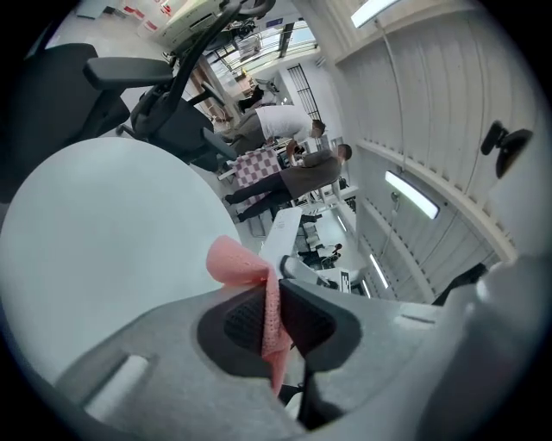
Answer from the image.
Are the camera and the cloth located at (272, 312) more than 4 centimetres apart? Yes
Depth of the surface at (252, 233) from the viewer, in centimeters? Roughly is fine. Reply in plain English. In camera coordinates, the surface at (252, 233) has a depth of 202 centimetres.
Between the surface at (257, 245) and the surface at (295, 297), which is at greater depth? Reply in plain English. Of the surface at (257, 245) and the surface at (295, 297), the one farther from the camera is the surface at (257, 245).
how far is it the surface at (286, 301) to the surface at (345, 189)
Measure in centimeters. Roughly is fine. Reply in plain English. The Euclidean distance from the surface at (286, 301) to the surface at (345, 189) measures 440 centimetres.
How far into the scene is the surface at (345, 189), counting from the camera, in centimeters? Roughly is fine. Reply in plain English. The surface at (345, 189) sits 379 centimetres from the camera.
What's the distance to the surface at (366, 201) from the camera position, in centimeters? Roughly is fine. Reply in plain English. The scene depth at the surface at (366, 201) is 362 centimetres.
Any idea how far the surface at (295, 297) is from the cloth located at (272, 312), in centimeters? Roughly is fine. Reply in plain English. The distance of the surface at (295, 297) from the cloth located at (272, 312) is about 3 centimetres.
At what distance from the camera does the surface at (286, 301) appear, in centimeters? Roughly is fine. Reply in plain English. The camera sees the surface at (286, 301) at a depth of 9 centimetres.
